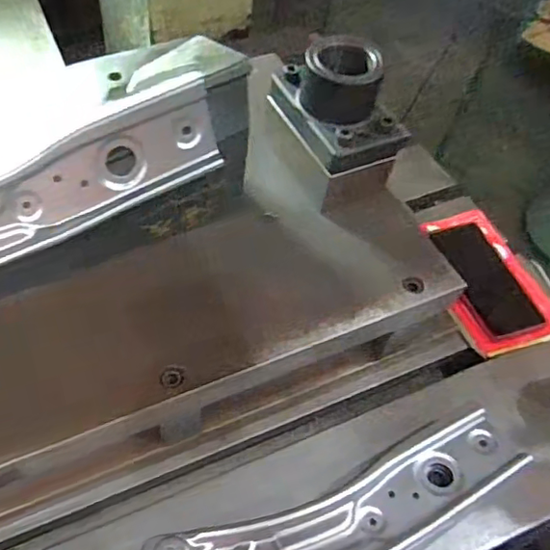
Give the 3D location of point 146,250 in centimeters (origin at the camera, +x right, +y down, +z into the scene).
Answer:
(-12.2, -2.1, 53.6)

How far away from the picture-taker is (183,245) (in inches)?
21.40

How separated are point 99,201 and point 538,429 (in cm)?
51.5

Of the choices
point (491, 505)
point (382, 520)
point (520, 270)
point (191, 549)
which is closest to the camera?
point (191, 549)

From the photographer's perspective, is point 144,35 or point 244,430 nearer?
point 244,430

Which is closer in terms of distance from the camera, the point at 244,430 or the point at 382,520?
the point at 382,520

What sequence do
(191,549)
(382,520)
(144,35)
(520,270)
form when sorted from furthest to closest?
1. (144,35)
2. (520,270)
3. (382,520)
4. (191,549)

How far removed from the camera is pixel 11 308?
1.639 ft

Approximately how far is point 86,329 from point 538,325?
51.9 cm

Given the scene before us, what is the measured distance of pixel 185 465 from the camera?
562mm

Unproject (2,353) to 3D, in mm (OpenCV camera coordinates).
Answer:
(-249, 71, 492)

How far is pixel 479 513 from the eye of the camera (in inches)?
22.05

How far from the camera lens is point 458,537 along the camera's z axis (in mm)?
556

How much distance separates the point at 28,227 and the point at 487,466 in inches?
18.67

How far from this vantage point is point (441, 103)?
7.497 ft

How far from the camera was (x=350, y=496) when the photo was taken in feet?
1.684

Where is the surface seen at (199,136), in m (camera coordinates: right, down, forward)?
(-0.065, -0.112, 0.490)

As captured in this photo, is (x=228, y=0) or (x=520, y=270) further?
(x=228, y=0)

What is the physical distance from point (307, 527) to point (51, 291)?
1.037 ft

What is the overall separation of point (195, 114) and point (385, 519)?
385 mm

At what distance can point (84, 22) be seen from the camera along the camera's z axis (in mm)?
1125

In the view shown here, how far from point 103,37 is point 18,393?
86.4 centimetres

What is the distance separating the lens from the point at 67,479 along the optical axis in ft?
1.648
